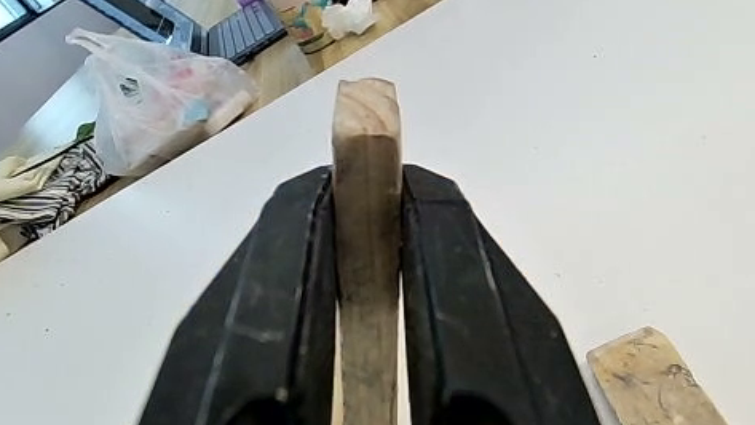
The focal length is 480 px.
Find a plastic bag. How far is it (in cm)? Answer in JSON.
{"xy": [166, 98], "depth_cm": 53.3}
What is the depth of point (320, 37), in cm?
60.3
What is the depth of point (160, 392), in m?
0.06
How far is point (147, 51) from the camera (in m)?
0.57
